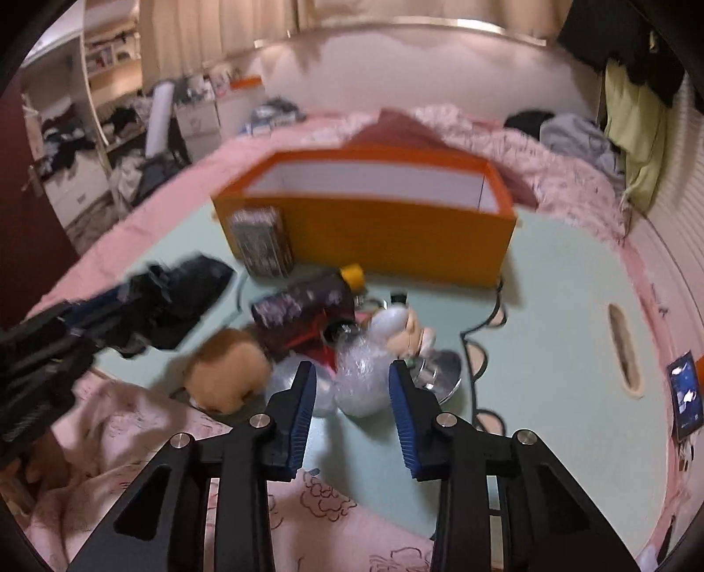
Estimate how far from the lens the tan plush at (229, 374) is. Answer in cm. Number only.
Answer: 14.3
Work out whether the point at (301, 89) or the point at (179, 381) is the more distant one.
Answer: point at (301, 89)
Which has the larger distance to the camera, the point at (267, 370) or the point at (368, 247)?
Answer: point at (368, 247)
The point at (176, 140) vs the point at (232, 138), which is nearer the lens?
Answer: point at (232, 138)
From where this photo was taken, how far away is the point at (545, 407) in cm? Number only.
Answer: 14.4
Straight-line distance, the tan plush at (229, 374) to the point at (267, 370) in cm? Number only.
Answer: 2.4
